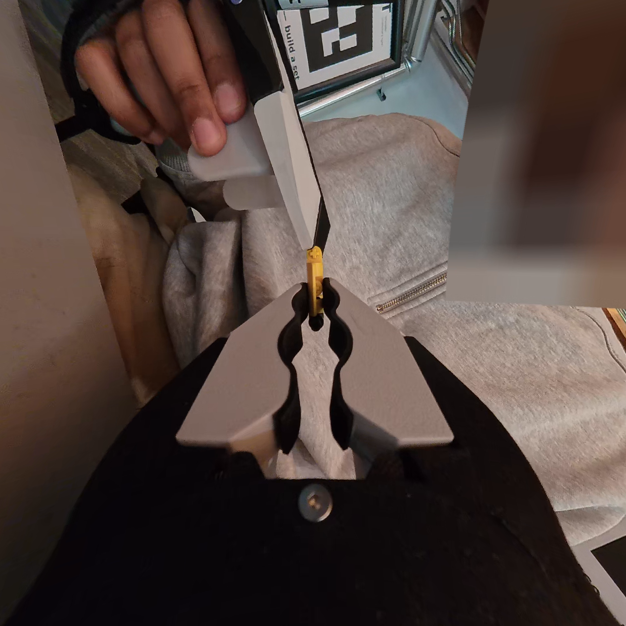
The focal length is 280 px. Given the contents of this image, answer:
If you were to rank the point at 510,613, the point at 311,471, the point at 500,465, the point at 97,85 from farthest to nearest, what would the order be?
the point at 311,471
the point at 97,85
the point at 500,465
the point at 510,613

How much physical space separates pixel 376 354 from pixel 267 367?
0.034 m

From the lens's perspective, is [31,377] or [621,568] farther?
[621,568]

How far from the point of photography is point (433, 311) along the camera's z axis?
24.7cm

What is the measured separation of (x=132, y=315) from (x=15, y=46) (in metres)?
0.144

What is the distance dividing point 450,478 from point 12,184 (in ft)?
0.556

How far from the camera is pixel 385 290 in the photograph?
0.255 metres

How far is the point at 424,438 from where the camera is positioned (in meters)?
0.065

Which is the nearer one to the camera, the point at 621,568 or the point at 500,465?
the point at 500,465

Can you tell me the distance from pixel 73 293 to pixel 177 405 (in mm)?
79

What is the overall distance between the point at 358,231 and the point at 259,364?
204mm

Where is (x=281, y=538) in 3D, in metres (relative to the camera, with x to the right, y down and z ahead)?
(-0.005, 0.036, 0.046)

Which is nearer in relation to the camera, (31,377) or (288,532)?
(288,532)

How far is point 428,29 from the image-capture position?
2277 millimetres

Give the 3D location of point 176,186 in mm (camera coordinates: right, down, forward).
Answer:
(-137, -128, 286)

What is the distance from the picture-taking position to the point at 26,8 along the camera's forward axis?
4.926 feet

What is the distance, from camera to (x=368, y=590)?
0.041 m

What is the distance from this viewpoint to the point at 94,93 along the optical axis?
14.7 centimetres

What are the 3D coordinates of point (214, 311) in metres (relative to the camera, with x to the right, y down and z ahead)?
(-0.061, -0.001, 0.177)

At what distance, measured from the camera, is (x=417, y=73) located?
266.5 centimetres

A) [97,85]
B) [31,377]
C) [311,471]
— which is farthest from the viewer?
[311,471]

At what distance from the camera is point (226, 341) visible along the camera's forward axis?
9.4 cm

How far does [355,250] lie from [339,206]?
42 mm
